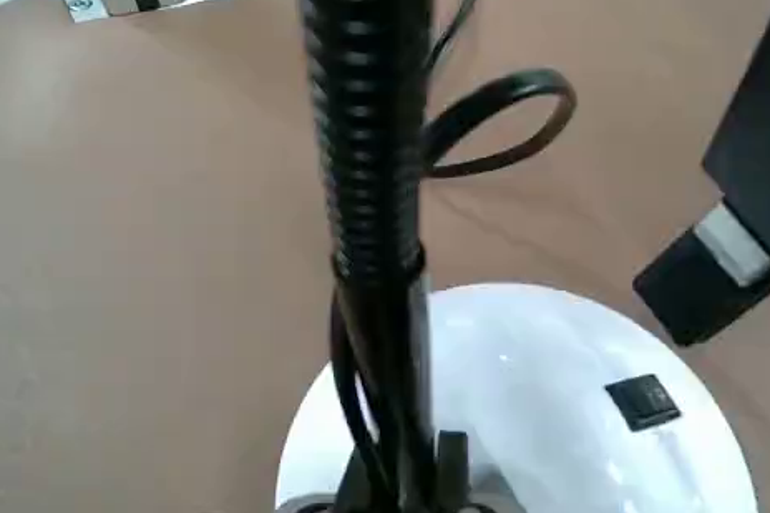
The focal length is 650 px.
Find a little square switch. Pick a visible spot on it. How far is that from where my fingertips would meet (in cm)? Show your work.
Where the fingertips would meet: at (415, 469), depth ≈ 15.6 cm
Little square switch: at (636, 399), depth ≈ 20.0 cm
Ahead = object depth − fingertip depth = 20.0 − 15.6 = 4.4 cm
Right of the fingertips ≈ 6.6 cm
Down from the fingertips ≈ -0.7 cm
Total distance = √(ahead² + right² + down²) = √(4.4² + 6.6² + (-0.7)²) = 8.0 cm
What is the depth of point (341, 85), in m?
0.060
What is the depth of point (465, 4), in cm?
35.7
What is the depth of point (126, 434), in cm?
20.3
